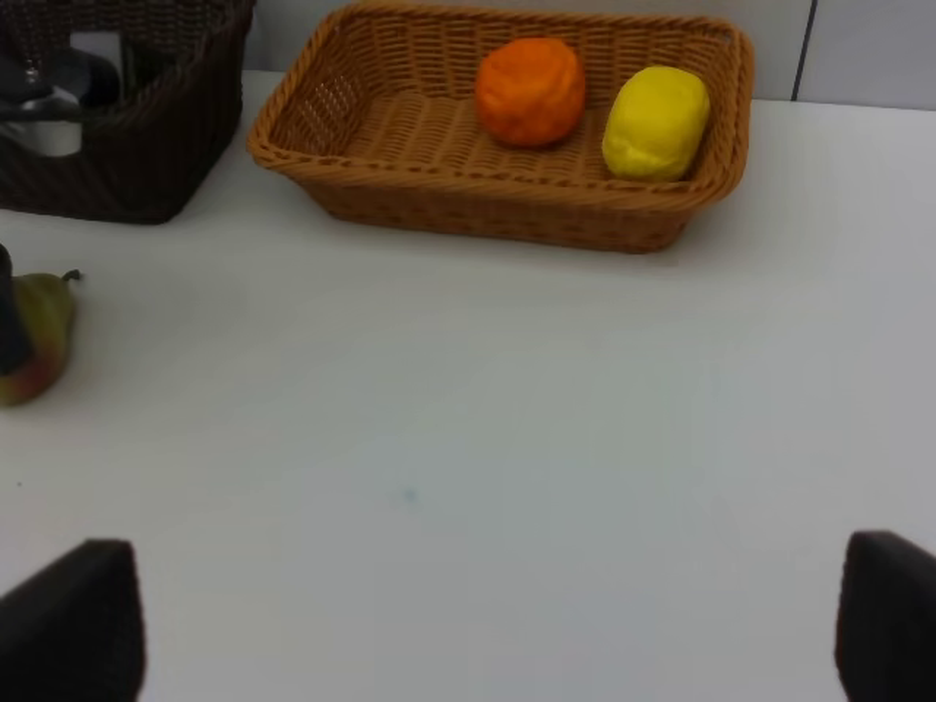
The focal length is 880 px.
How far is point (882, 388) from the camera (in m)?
0.462
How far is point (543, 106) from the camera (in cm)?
56.5
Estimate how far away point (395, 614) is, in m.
0.401
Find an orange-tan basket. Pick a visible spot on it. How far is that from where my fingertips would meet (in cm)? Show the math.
Where the fingertips would meet: pixel (500, 583), depth ≈ 12.0 cm
Orange-tan basket: pixel (497, 212), depth ≈ 53.2 cm
Ahead = object depth − fingertip depth = 53.2 − 12.0 = 41.2 cm
Right of the fingertips ≈ 1.5 cm
Down from the fingertips ≈ -11.8 cm
Distance = √(ahead² + right² + down²) = √(41.2² + 1.5² + (-11.8)²) = 42.9 cm
